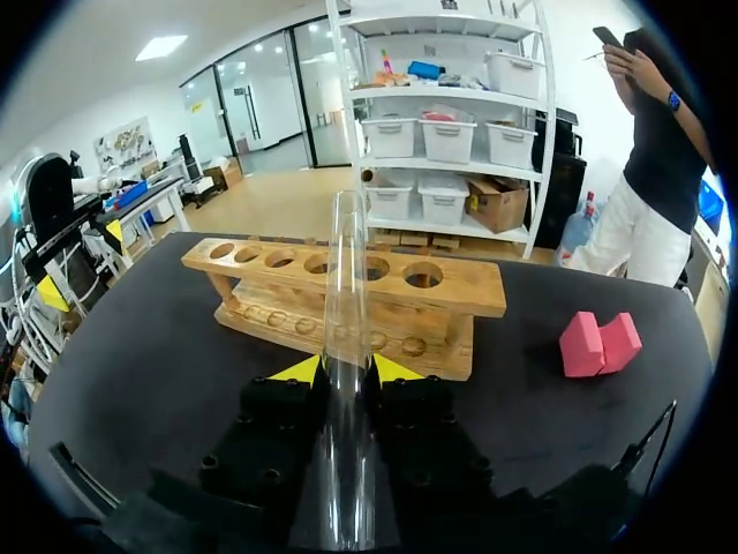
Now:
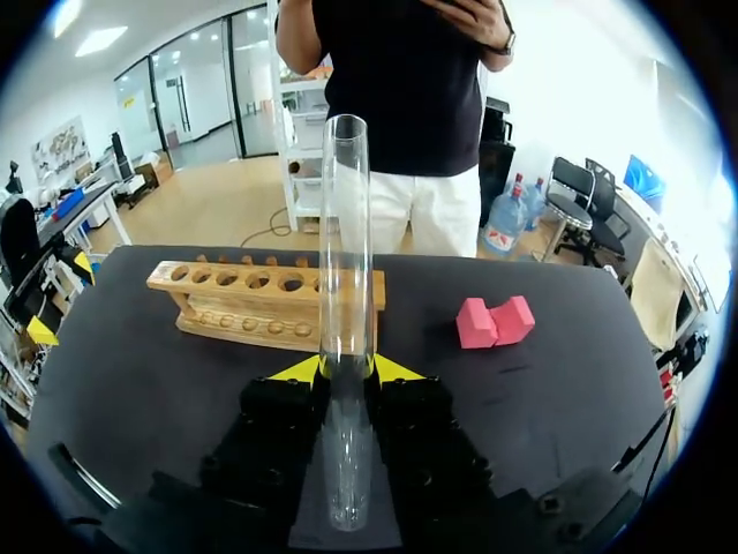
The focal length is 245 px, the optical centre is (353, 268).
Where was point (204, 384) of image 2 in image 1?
[233, 392]
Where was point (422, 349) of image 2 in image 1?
[522, 374]
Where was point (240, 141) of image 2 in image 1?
[311, 151]
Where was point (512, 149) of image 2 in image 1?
[583, 164]
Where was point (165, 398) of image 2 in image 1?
[183, 398]
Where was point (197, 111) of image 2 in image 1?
[267, 120]
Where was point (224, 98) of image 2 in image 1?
[294, 110]
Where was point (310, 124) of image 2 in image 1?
[383, 131]
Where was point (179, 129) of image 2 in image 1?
[249, 137]
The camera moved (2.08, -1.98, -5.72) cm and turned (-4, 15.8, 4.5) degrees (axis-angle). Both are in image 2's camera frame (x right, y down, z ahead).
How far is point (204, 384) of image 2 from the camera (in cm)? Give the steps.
Same point in image 1: (233, 392)
Lens distortion: too large to triangulate
Estimated depth ≈ 19.9 cm
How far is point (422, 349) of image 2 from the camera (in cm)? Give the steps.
Same point in image 1: (522, 374)
Lens distortion: too large to triangulate
Estimated depth ≈ 24.0 cm
